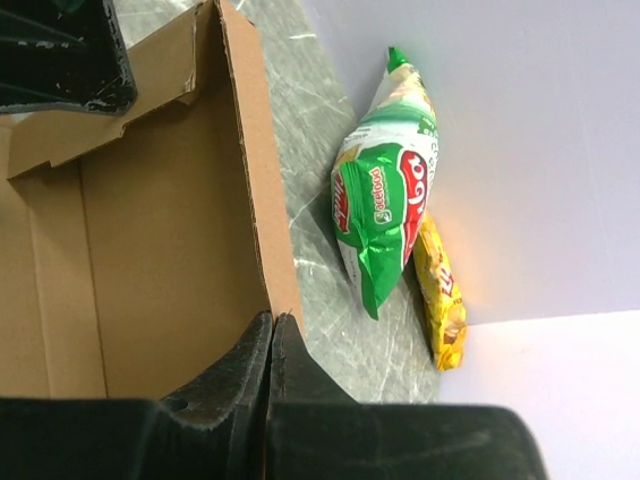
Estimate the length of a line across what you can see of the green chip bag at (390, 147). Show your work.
Real size ≈ 25.0 cm
Edge pixels: (352, 281), (413, 67)
Size in pixels = √((413 - 352)² + (281 - 67)²) = 223 px
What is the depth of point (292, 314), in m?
0.15
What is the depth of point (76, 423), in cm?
3.3
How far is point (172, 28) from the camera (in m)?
0.15
